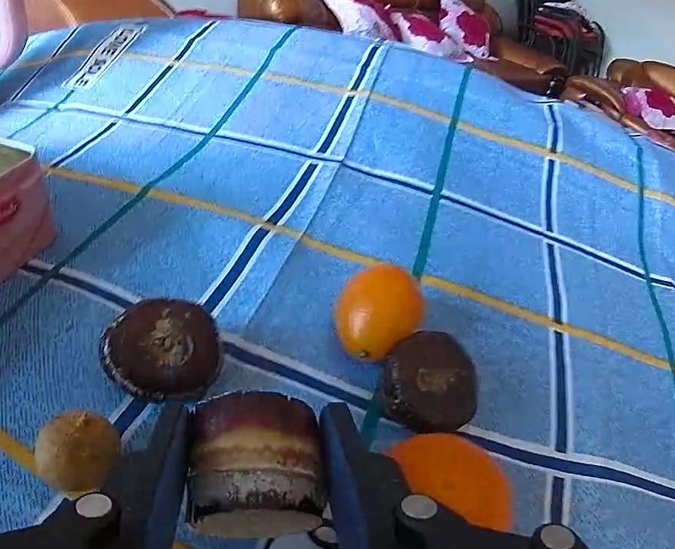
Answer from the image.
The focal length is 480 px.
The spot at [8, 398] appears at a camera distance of 5 in.
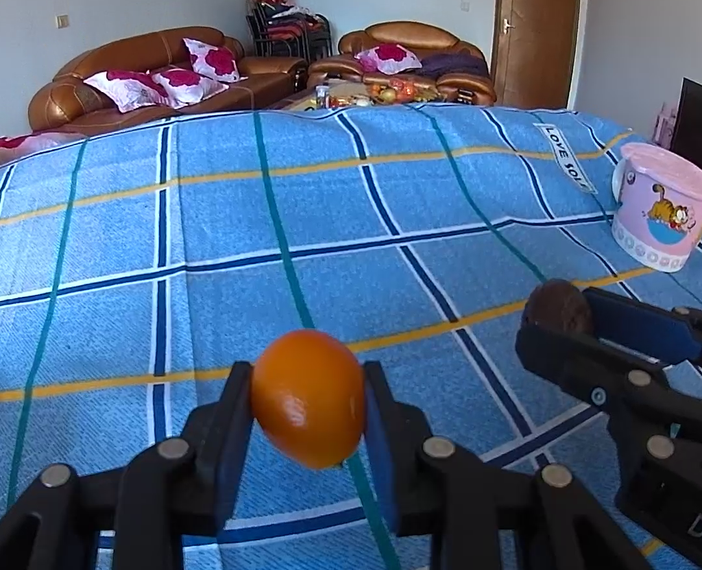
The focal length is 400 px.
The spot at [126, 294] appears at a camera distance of 8 in.
